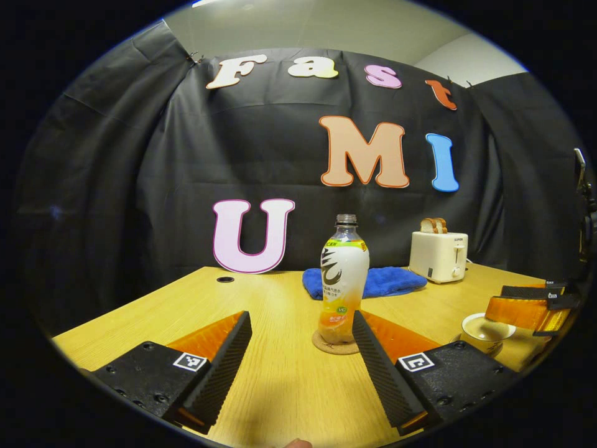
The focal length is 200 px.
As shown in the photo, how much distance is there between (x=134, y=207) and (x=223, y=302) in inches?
23.65

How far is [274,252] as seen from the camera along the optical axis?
666 mm

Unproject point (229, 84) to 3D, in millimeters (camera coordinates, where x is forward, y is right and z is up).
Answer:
(685, -333, 755)

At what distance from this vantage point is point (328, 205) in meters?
0.68

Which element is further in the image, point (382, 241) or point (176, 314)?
point (382, 241)

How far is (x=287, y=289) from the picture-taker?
0.51 meters

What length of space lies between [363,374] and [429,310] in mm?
238

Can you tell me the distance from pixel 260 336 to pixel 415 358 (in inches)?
10.69

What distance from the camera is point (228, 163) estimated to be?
68.7 centimetres

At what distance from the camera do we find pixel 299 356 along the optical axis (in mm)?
215

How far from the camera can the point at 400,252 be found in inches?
27.05

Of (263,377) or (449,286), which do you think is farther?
(449,286)

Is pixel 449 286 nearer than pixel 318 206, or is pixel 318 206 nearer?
pixel 449 286

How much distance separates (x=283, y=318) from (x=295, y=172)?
536 millimetres

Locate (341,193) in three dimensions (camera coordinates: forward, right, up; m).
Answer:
(0.678, 0.149, 0.123)

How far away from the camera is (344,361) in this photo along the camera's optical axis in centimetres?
19.8

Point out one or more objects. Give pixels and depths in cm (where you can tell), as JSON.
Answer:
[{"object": "teacup", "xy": [487, 330]}, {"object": "round cork coaster", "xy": [334, 348], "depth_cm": 22.8}, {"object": "water bottle", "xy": [343, 280]}]

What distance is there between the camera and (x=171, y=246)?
637mm
